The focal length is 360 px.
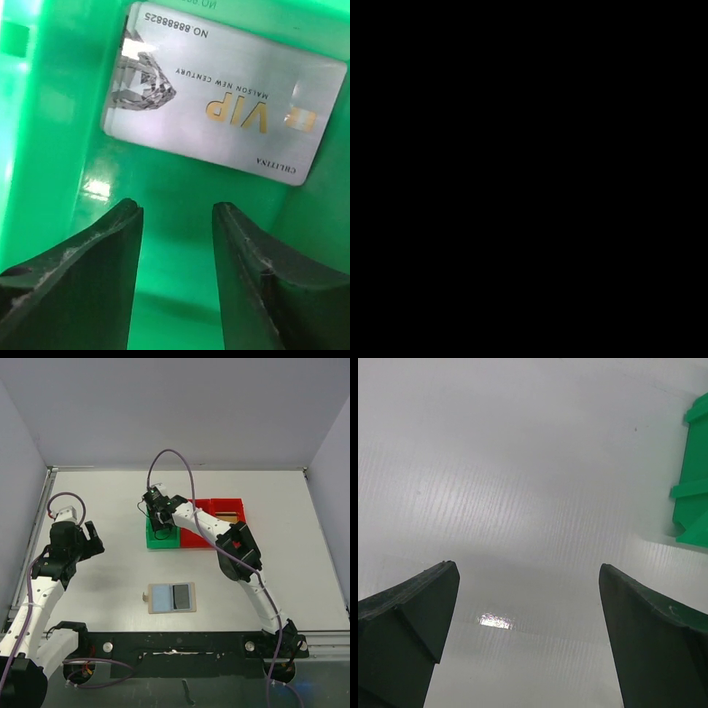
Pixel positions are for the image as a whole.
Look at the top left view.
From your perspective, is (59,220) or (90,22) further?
(59,220)

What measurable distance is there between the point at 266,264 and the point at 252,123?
0.261 feet

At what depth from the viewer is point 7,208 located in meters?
0.10

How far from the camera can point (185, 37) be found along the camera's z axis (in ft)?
0.43

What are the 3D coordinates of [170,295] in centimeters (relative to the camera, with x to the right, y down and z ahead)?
(-0.2, 6.2, 18.5)

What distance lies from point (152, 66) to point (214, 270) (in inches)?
4.12

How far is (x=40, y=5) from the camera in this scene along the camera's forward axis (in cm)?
8.0

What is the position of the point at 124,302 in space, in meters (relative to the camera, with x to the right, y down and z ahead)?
(-0.015, 0.039, 0.109)

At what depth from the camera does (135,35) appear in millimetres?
130

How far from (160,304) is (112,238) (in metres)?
0.10

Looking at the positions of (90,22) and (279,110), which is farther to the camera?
(279,110)

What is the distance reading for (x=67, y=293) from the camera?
0.06m

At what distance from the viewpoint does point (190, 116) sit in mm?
142

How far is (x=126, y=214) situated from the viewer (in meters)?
0.12

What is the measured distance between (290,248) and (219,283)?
0.04 m

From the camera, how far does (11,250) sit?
10.9 centimetres
